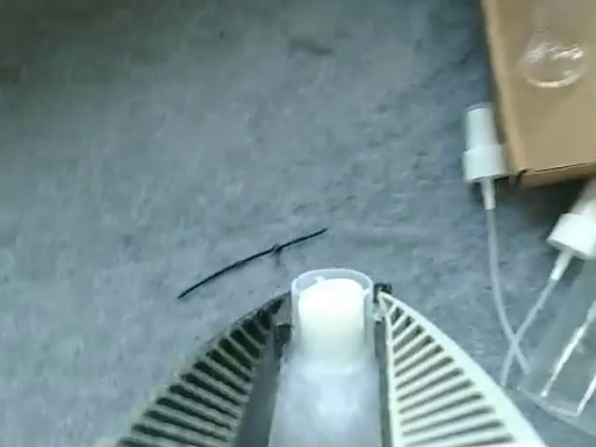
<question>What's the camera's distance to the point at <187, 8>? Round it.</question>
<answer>Estimated at 38 cm.</answer>
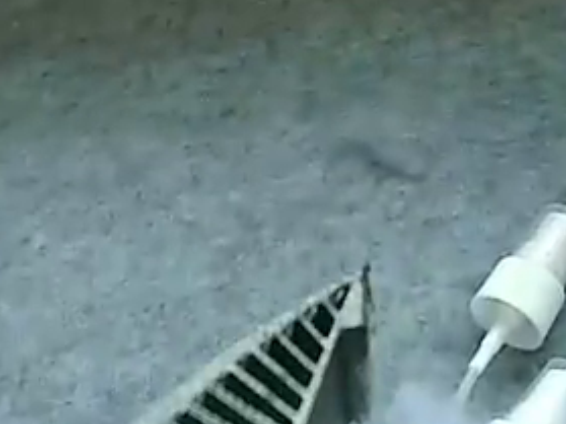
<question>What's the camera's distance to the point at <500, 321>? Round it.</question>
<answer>Estimated at 25 cm.</answer>
